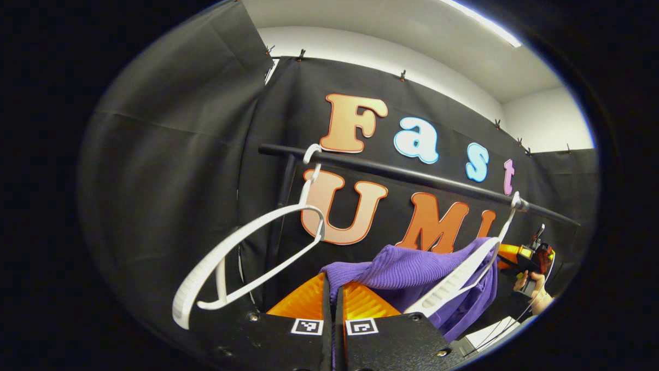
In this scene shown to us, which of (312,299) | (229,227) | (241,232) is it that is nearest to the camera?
(312,299)

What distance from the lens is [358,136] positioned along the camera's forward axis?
0.677m

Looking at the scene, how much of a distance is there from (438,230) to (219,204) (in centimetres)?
90.8

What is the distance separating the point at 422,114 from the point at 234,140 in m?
0.844

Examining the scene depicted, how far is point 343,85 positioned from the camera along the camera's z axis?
694 mm

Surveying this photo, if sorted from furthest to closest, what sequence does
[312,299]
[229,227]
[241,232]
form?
[229,227] > [241,232] > [312,299]

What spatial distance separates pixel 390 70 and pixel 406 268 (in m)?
1.043

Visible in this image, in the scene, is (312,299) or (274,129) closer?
(312,299)

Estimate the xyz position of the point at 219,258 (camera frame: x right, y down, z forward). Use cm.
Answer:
(-7.6, 5.5, 9.3)

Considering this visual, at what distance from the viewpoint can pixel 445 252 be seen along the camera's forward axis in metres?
0.649

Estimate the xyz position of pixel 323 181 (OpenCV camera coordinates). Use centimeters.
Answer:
(-2.3, -1.8, 65.7)

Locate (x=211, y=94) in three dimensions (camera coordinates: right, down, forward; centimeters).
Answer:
(-40.5, -35.4, 41.5)

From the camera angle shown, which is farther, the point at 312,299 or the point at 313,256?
the point at 313,256

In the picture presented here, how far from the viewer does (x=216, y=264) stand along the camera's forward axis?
0.089 metres

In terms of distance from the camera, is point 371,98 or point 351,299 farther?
point 371,98

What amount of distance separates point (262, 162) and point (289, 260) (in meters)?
0.542

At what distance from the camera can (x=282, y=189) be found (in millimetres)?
234

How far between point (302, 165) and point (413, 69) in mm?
922

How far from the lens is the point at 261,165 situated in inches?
26.60

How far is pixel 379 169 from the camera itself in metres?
0.211

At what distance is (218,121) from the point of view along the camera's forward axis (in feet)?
1.618

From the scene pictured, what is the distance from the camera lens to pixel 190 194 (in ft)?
1.351

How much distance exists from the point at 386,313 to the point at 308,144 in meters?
0.676
